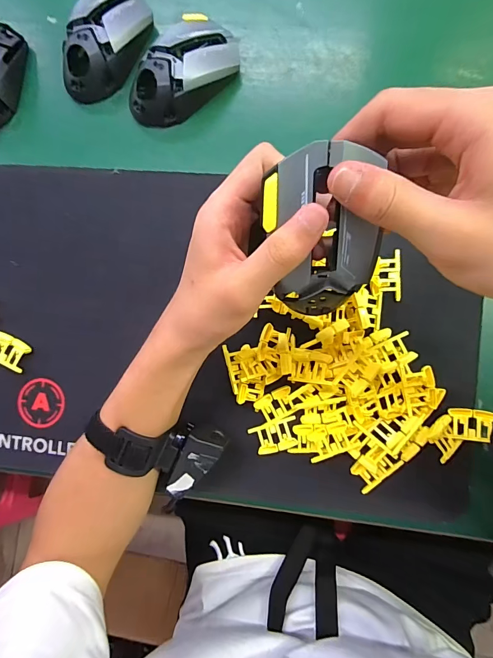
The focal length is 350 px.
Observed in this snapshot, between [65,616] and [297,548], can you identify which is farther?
[297,548]

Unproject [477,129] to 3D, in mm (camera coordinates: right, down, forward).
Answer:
(93, -80, 149)

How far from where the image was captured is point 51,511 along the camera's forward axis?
276 mm

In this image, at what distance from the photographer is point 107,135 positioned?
39.4 centimetres

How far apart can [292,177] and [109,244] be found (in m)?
0.246

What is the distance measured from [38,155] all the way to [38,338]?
20.1 centimetres

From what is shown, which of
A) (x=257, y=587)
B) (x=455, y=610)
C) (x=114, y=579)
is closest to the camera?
(x=257, y=587)

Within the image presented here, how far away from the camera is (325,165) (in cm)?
17.6

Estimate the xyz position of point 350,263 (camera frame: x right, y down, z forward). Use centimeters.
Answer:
(5.6, -3.5, 19.4)

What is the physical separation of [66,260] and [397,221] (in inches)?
12.50

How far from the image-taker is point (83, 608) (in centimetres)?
24.8

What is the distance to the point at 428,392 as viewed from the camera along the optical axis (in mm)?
299

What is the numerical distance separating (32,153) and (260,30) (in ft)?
0.895

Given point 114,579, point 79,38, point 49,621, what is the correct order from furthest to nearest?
point 114,579
point 79,38
point 49,621

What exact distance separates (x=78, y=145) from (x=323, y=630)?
58.4cm

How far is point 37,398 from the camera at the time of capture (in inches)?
13.56

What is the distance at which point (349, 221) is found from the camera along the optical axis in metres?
0.183

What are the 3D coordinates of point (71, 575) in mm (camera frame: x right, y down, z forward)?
(-134, 189, 260)

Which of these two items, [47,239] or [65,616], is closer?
[65,616]

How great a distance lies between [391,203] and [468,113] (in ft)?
0.137

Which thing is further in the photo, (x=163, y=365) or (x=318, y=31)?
(x=318, y=31)

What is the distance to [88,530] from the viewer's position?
27.8 cm

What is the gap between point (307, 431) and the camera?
313mm
